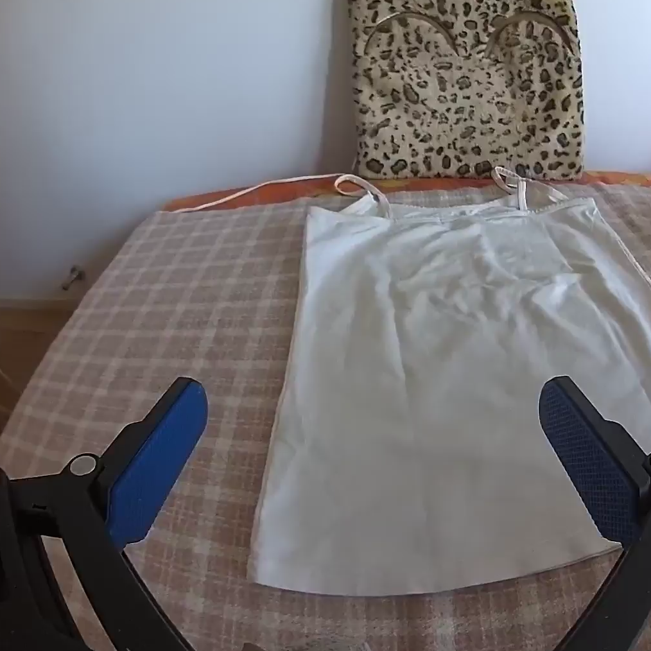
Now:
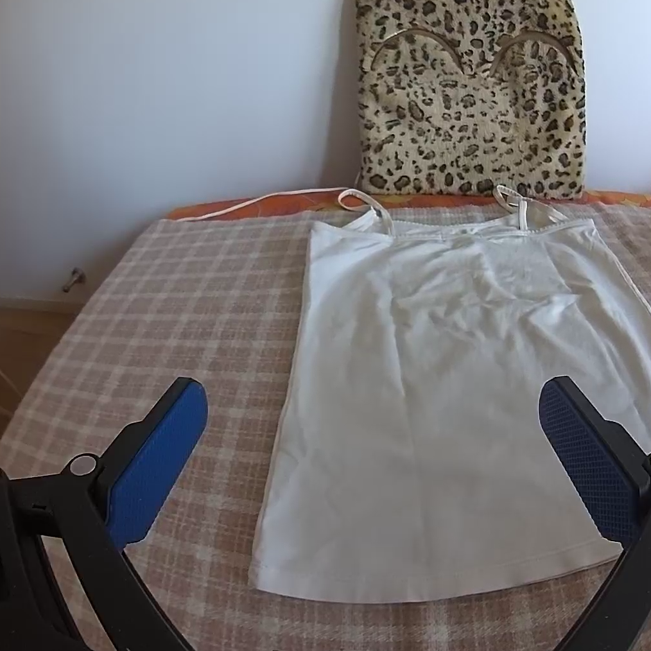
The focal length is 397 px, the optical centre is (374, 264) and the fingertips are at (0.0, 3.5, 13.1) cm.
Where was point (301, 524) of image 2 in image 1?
[299, 516]
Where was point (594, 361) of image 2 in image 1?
[599, 341]
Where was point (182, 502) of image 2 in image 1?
[179, 494]
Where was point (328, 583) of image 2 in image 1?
[328, 576]
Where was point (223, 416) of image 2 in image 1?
[219, 406]
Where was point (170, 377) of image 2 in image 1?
[167, 369]
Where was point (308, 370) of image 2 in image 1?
[306, 357]
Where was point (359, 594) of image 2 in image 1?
[360, 586]
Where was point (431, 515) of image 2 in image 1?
[434, 503]
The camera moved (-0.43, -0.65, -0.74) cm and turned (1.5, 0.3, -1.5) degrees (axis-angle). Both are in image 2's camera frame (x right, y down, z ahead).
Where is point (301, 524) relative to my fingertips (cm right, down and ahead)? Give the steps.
Same point in image 1: (299, 516)
Lens distortion: large, but it mostly cancels out here
With the camera's turn undone = (299, 516) rotated by (-1.5, -0.3, 1.5) degrees = (289, 529)
Disparity in x = 289 - 301 = -12 px
Pixels from centre = 289 - 374 = -85 px
Depth = (focal length × move right - pixels from centre × move ahead) / disparity = (397 × (-0.43) - (-85) × (-0.74)) / (-12) = (-170.71 - 62.9) / (-12) = -233.61 / (-12) = 19.5 cm
Right of the camera ≈ -4.4 cm
Down from the camera ≈ 15.4 cm
Offset = (right, down, depth) - fingertips = (-4.4, 15.4, 19.5) - (0.0, 3.5, 13.1) = (-4.4, 11.9, 6.4) cm
Is that point where the fingertips would close? no
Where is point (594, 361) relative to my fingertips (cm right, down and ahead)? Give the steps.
Same point in image 1: (599, 341)
Lens distortion: too large to triangulate
Estimated depth ≈ 29.2 cm
Right of the camera ≈ 18.7 cm
Down from the camera ≈ 8.3 cm
Offset = (right, down, depth) - fingertips = (18.7, 8.3, 29.2) - (0.0, 3.5, 13.1) = (18.7, 4.8, 16.1) cm
Is that point where the fingertips would close? no
